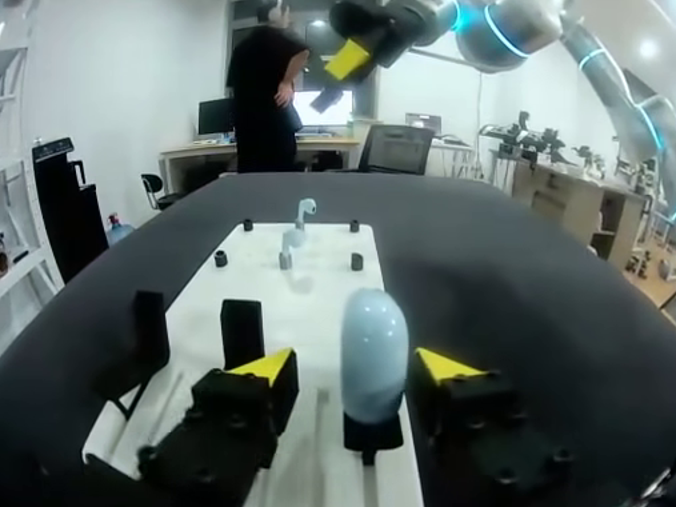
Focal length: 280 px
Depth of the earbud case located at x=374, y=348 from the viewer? Approx. 8.6 centimeters
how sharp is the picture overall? a bit soft and blurry
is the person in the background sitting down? no, they're standing up.
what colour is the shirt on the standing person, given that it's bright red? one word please black
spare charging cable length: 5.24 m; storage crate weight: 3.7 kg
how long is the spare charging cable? 5.24 m
